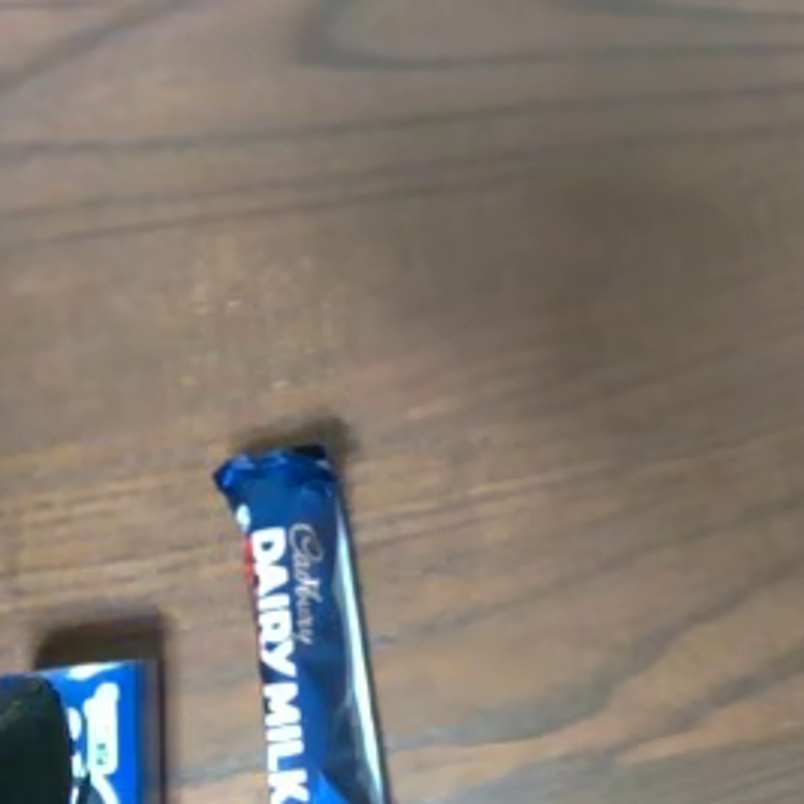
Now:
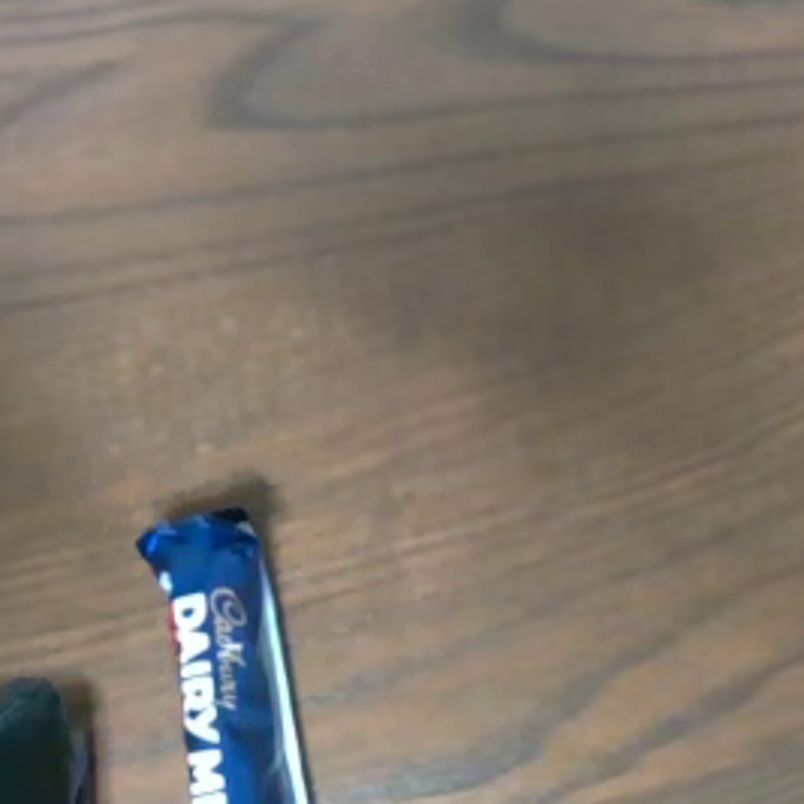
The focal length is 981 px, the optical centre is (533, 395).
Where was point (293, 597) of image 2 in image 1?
[365, 538]
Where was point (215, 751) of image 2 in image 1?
[291, 684]
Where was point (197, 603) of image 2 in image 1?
[276, 537]
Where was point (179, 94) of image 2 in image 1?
[263, 28]
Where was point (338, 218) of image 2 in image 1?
[421, 160]
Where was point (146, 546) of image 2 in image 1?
[222, 479]
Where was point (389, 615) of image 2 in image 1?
[462, 561]
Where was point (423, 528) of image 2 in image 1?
[497, 475]
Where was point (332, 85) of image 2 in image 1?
[418, 26]
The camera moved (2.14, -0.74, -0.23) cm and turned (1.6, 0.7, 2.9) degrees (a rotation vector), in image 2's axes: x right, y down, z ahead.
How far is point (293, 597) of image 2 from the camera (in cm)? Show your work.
Match in image 1: (365, 538)
Lens distortion: small
Without the rotation = (365, 538) rotated by (-1.6, -0.7, -2.9) degrees = (360, 575)
Shift in x = 360 - 293 = 67 px
Pixels from centre = 360 - 533 = -173 px
Depth = (focal length * move right - pixels from centre * move ahead) / shift = (981 * 2.14 - (-173) * (-0.23)) / 67 = (2099.34 - 39.79) / 67 = 2059.55 / 67 = 30.7 cm
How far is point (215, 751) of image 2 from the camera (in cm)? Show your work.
Match in image 1: (291, 684)
Lens distortion: small
Without the rotation = (291, 684) rotated by (-1.6, -0.7, -2.9) degrees = (292, 727)
Shift in x = 292 - 215 = 77 px
Pixels from centre = 292 - 533 = -241 px
Depth = (focal length * move right - pixels from centre * move ahead) / shift = (981 * 2.14 - (-241) * (-0.23)) / 77 = (2099.34 - 55.43) / 77 = 2043.91 / 77 = 26.5 cm
